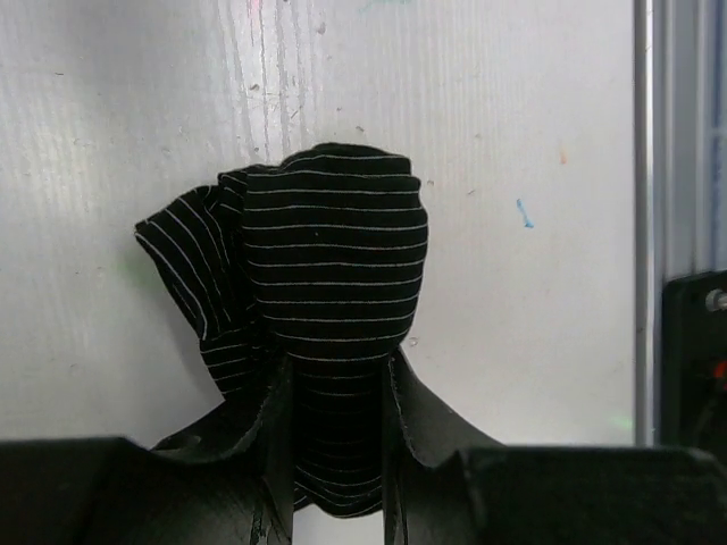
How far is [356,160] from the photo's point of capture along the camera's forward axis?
0.117m

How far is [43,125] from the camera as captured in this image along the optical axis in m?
0.121

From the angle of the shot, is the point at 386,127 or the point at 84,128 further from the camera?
the point at 386,127

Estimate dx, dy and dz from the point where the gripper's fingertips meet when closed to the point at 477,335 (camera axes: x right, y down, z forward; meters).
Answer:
(0.056, 0.002, 0.050)

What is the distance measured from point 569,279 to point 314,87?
0.154 m

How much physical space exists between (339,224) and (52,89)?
0.088m

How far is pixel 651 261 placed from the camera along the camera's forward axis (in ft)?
0.817

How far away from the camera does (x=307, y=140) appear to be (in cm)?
15.5

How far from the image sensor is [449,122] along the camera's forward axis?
0.182 m

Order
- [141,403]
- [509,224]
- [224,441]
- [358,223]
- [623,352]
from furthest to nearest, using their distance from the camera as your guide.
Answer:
[623,352]
[509,224]
[141,403]
[358,223]
[224,441]

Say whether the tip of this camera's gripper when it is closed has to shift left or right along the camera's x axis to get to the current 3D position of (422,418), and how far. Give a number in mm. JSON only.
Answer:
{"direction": "right", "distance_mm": 18}

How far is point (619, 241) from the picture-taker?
238mm

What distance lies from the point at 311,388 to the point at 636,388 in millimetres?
222

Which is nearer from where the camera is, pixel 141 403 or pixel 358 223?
pixel 358 223

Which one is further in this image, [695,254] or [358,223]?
[695,254]

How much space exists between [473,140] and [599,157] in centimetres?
8.2

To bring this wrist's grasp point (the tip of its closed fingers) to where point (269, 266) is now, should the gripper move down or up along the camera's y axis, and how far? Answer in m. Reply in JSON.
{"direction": "up", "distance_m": 0.027}

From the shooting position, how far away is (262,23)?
0.475ft

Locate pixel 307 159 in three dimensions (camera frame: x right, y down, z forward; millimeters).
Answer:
(-17, -31, 118)

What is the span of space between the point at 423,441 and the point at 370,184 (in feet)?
0.226

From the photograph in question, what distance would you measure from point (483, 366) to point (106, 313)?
0.151m

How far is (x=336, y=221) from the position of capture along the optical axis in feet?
0.379

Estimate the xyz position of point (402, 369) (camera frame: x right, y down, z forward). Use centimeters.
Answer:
(0.8, 2.4, 11.5)

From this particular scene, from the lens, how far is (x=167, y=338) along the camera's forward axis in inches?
5.51

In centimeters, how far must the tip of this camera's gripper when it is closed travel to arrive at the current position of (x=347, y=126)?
8.0

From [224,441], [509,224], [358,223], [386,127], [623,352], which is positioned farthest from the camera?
[623,352]

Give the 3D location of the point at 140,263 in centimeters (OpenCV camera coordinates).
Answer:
(-7.1, -0.4, 13.5)
